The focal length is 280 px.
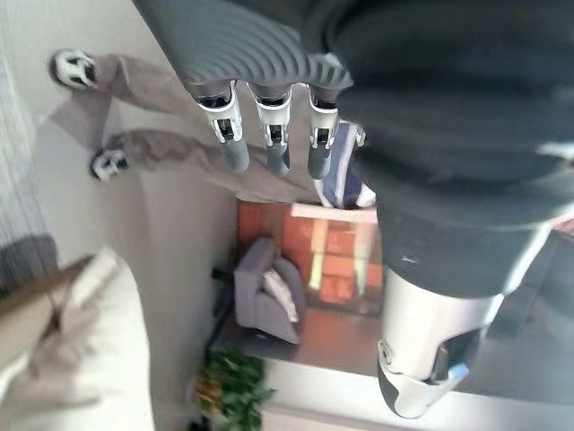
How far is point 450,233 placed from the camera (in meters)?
0.055

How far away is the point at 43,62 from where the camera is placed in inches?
28.86

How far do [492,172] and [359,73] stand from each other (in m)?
0.030

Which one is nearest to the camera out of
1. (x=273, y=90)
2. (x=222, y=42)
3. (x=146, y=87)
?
(x=222, y=42)

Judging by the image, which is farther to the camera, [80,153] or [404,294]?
[80,153]

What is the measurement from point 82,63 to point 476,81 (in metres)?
1.042

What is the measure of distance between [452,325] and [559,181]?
0.039 meters

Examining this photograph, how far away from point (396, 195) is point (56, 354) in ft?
2.416

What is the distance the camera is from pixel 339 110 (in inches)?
2.62

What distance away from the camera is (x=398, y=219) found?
0.205 feet

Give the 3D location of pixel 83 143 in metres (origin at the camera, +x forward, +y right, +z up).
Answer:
(0.885, -0.659, 0.278)

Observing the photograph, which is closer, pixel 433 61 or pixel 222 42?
pixel 433 61

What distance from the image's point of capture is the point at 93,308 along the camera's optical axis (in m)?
0.646

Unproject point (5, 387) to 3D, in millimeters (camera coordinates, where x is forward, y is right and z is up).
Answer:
(486, -506, -272)

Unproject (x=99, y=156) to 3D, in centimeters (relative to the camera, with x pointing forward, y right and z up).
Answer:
(92.0, -63.4, 24.5)

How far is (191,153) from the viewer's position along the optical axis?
0.828m

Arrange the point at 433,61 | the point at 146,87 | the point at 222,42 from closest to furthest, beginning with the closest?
the point at 433,61 → the point at 222,42 → the point at 146,87

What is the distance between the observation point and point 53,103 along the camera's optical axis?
776mm

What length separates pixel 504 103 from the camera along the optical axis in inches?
1.62

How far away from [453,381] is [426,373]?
2.2 cm

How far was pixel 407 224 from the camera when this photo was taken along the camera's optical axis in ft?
0.201

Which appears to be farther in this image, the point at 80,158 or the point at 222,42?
the point at 80,158

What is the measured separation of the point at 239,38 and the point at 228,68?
14 millimetres
